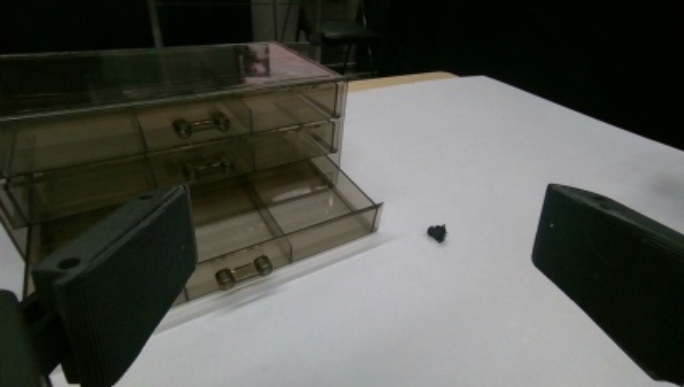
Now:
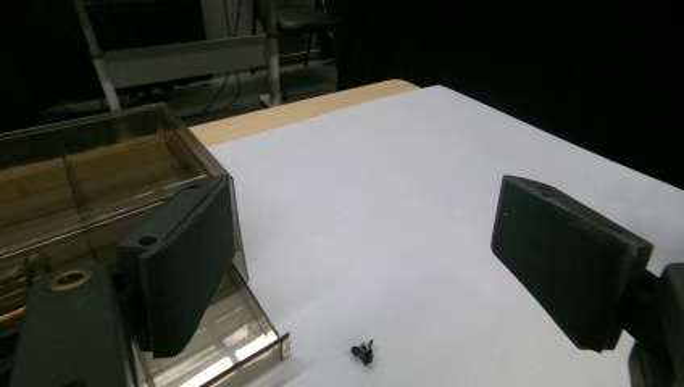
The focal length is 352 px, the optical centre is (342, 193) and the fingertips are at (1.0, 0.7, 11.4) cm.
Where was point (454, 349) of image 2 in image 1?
[511, 241]
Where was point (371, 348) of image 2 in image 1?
[444, 229]
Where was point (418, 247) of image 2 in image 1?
[474, 177]
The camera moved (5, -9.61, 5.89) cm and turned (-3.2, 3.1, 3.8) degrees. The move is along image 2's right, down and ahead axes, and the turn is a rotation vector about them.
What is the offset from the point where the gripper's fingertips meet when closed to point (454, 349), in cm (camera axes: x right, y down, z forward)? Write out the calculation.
Match in image 1: (511, 241)
Lens distortion: small
Corrected for the turn = (511, 241) rotated by (3.2, -3.1, -3.8) degrees = (489, 210)
Shift in y = 210 - 349 = -139 px
Pixels from centre = 210 - 193 = 17 px
Depth = (focal length * move down - pixels from centre * move ahead) / shift = (352 * (-9.61) - 17 * 5.89) / (-139) = (-3382.72 - 100.13) / (-139) = -3482.85 / (-139) = 25.1 cm
Right of the camera = (x - centre x) * depth / focal length = (454 - 342) * 25.1 / 352 = 8.0 cm
Down from the camera = (y - centre y) * depth / focal length = (349 - 193) * 25.1 / 352 = 11.1 cm
Offset = (right, down, depth) - fingertips = (8.0, 11.1, 25.1) - (1.0, 0.7, 11.4) = (7.0, 10.4, 13.7) cm
If I closed now, would that point be between the fingertips? no
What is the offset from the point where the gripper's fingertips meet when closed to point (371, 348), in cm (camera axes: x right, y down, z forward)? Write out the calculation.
Match in image 1: (444, 229)
Lens distortion: small
Corrected for the turn = (444, 229) rotated by (3.2, -3.1, -3.8) degrees = (425, 203)
Shift in y = 203 - 348 = -145 px
Pixels from centre = 203 - 193 = 10 px
Depth = (focal length * move down - pixels from centre * move ahead) / shift = (352 * (-9.61) - 10 * 5.89) / (-145) = (-3382.72 - 58.9) / (-145) = -3441.62 / (-145) = 23.7 cm
Right of the camera = (x - centre x) * depth / focal length = (371 - 342) * 23.7 / 352 = 2.0 cm
Down from the camera = (y - centre y) * depth / focal length = (348 - 193) * 23.7 / 352 = 10.4 cm
Offset = (right, down, depth) - fingertips = (2.0, 10.4, 23.7) - (1.0, 0.7, 11.4) = (1.0, 9.7, 12.3) cm
If I closed now, would that point be between the fingertips? no
